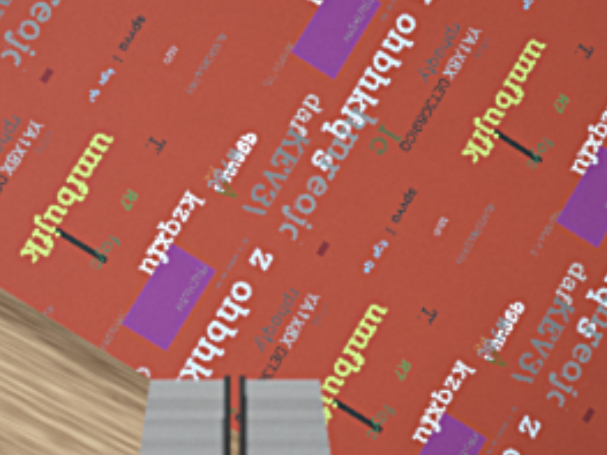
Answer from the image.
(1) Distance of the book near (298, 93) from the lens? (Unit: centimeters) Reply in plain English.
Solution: 21.5 cm.
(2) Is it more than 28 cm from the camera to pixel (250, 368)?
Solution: no
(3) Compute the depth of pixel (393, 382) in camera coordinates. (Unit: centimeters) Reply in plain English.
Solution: Roughly 21.0 cm from the viewpoint.
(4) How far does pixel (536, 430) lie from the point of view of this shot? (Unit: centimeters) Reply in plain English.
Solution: Maybe 21.3 cm.
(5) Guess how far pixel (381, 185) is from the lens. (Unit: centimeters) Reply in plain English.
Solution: Roughly 21.5 cm.
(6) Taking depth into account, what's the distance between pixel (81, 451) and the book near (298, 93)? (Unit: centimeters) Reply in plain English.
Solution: 9.4 cm
